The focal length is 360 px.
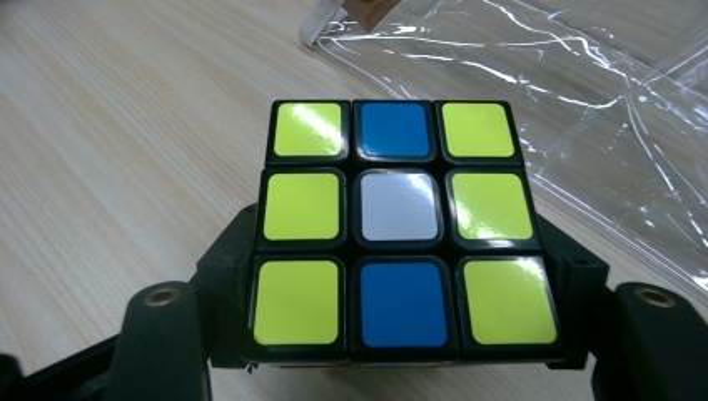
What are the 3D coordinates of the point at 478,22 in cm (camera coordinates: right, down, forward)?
(6.8, -9.6, 19.5)

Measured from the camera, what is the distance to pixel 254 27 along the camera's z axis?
7.71 inches

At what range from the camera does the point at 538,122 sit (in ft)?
0.549

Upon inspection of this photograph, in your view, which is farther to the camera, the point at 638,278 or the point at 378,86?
the point at 378,86

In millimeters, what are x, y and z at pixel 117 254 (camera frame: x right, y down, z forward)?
(-92, 21, 140)

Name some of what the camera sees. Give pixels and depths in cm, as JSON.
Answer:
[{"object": "cube", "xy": [399, 226], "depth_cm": 6.2}]

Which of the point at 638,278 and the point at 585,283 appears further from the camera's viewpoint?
the point at 638,278

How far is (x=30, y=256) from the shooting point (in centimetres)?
14.0

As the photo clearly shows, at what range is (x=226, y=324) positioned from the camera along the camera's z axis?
6.5 cm

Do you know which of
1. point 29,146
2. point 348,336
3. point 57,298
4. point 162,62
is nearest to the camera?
point 348,336

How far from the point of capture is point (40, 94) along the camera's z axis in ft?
0.575

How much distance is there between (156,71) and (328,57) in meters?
0.087

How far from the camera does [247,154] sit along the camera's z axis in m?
0.160

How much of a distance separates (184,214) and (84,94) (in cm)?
8.9

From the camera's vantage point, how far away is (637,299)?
2.40 inches

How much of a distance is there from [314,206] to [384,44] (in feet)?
0.494

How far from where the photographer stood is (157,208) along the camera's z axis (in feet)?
0.488

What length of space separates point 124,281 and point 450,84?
0.165m
